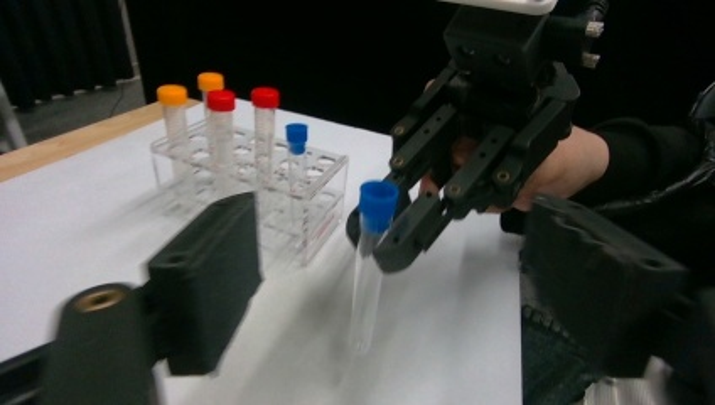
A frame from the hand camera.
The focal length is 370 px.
Q1. Estimate how far from the lens point [123, 156] is. (Unit: centimetres)
A1. About 42.9cm

Q2. How far does point [122, 350] lie from the point of view of this shot (centimetres)?
A2. About 5.4cm

Q3. By how much does the camera's distance to point [380, 307] exceed its distance to point [410, 370] (centimetres)?
A3. About 4.2cm

Q4. Distance between point [140, 296] and point [123, 156] please
(Unit: centimetres)
A4. About 43.7cm

Q5. Along the viewing direction, how far away is point [466, 383] (centimetres)?
A5. About 24.0cm

